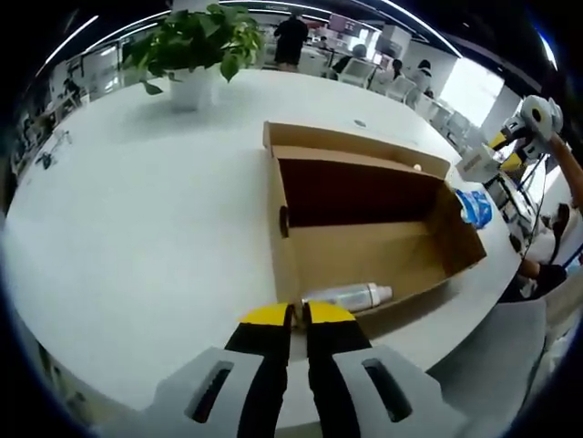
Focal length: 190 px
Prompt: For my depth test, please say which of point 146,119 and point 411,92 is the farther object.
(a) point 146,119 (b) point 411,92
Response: (b) point 411,92

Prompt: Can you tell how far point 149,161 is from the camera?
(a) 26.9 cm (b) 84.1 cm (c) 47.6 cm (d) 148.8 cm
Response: (a) 26.9 cm

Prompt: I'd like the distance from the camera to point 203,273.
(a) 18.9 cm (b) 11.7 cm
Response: (a) 18.9 cm

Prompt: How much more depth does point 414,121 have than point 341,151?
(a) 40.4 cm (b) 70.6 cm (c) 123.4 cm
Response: (a) 40.4 cm

